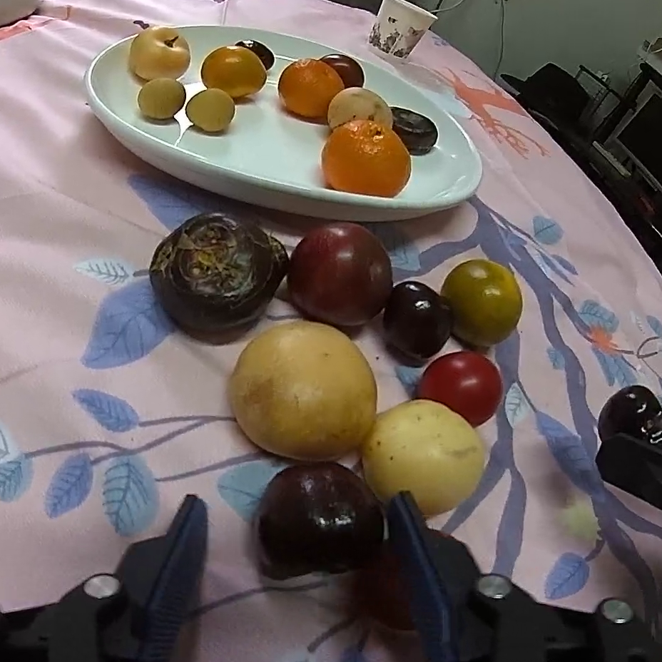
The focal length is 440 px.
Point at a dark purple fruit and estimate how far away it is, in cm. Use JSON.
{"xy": [317, 519], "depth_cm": 10.6}
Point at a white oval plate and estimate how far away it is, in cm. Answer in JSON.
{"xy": [265, 162], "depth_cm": 21.3}
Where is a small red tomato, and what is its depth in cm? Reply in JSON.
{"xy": [464, 381], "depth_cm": 14.6}
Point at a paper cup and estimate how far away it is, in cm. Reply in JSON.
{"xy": [400, 27], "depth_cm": 37.5}
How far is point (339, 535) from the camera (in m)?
0.105
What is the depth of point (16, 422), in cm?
11.9
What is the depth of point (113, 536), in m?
0.112
